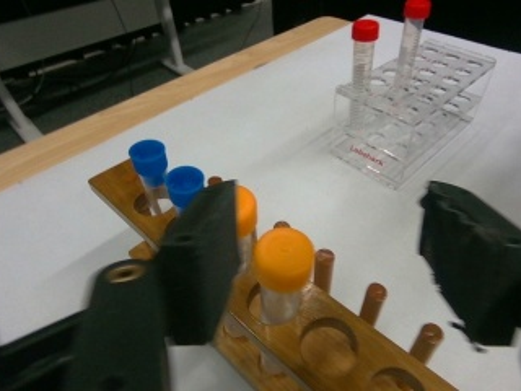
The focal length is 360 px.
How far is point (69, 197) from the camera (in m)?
0.316
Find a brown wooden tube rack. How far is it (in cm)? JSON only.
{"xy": [334, 354], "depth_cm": 14.1}
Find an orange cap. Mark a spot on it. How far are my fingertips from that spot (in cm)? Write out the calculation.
Where the fingertips would meet: pixel (328, 219), depth: about 11.4 cm
Orange cap: pixel (284, 250), depth: about 11.9 cm
Ahead = object depth - fingertip depth = 11.9 - 11.4 = 0.5 cm
Right of the fingertips: about -1.4 cm
Down from the fingertips: about 1.1 cm
Straight-line distance = sqrt(ahead^2 + right^2 + down^2) = sqrt(0.5^2 + (-1.4)^2 + 1.1^2) = 1.8 cm
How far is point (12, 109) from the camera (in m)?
1.365
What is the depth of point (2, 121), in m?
1.530
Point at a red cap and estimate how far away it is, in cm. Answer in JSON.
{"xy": [365, 26], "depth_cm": 26.8}
